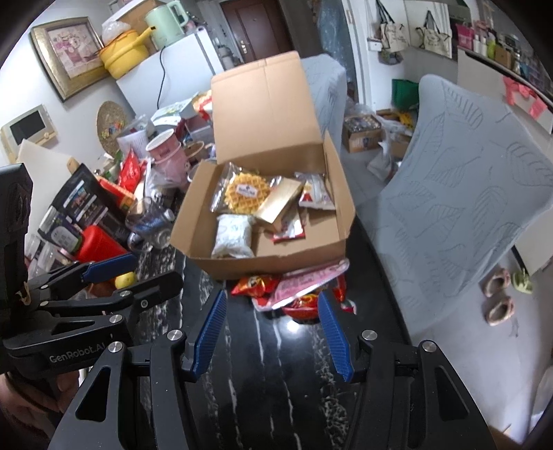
camera to the black marble table at (x=273, y=377) distance pls
Reply in plain English. -> The image puts the black marble table at (x=273, y=377) at a depth of 10 inches.
Estimate depth: the pink pouch at (x=304, y=282). Reply in plain English. -> The z-distance from the camera to the pink pouch at (x=304, y=282) is 11 inches.
The surface at (x=281, y=174) — depth? Reply in plain English. -> In this image, the depth of the surface at (x=281, y=174) is roughly 18 inches.
Distance of the surface at (x=364, y=333) from the lens? Reply in plain English. -> As far as I can tell, the surface at (x=364, y=333) is 3 inches from the camera.
Need depth of the white packet at (x=233, y=235) from the camera. Reply in plain English. -> The estimated depth of the white packet at (x=233, y=235) from the camera is 14 inches.
Let me know the depth of the open cardboard box at (x=263, y=104). Reply in plain English. -> The camera's distance to the open cardboard box at (x=263, y=104) comes out to 15 inches.
distance from camera to the gold carton at (x=280, y=200)? Reply in plain English. -> In camera coordinates, the gold carton at (x=280, y=200) has a depth of 15 inches.
whats closer to the camera the red container at (x=99, y=242) or the surface at (x=172, y=140)
Reply in plain English. -> Of the red container at (x=99, y=242) and the surface at (x=172, y=140), nearest the camera position is the red container at (x=99, y=242).
